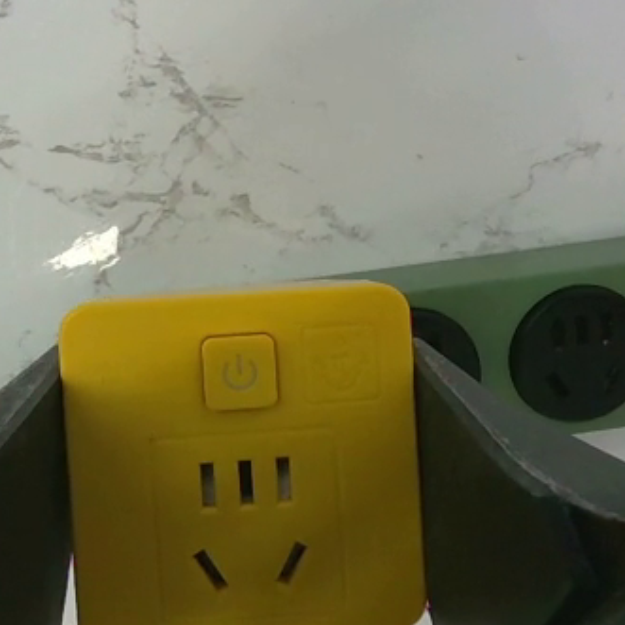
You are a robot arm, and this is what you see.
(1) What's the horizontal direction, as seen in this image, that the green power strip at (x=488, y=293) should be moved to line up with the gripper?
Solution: left
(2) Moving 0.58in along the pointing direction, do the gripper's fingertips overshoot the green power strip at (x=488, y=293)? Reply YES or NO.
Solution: NO
